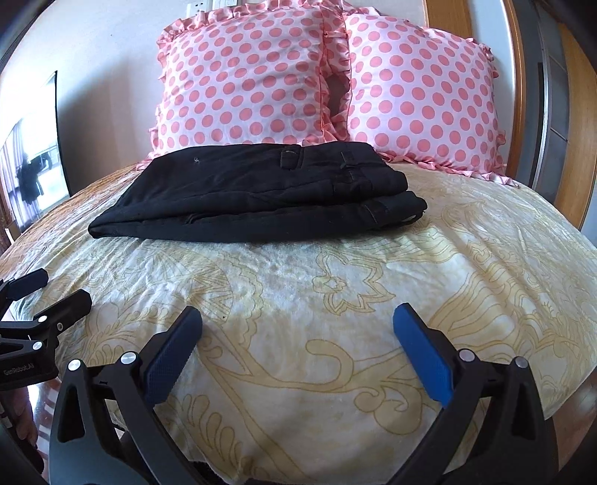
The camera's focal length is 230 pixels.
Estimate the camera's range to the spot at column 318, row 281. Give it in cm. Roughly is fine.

Approximately 14 centimeters.

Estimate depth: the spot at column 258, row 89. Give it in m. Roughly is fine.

Approximately 0.40 meters.

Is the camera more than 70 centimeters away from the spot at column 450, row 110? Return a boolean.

False

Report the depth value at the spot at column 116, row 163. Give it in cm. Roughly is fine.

Approximately 63 centimeters.

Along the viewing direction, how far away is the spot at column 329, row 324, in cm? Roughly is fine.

Approximately 11 centimeters.

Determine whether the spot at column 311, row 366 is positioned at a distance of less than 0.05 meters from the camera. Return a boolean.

False

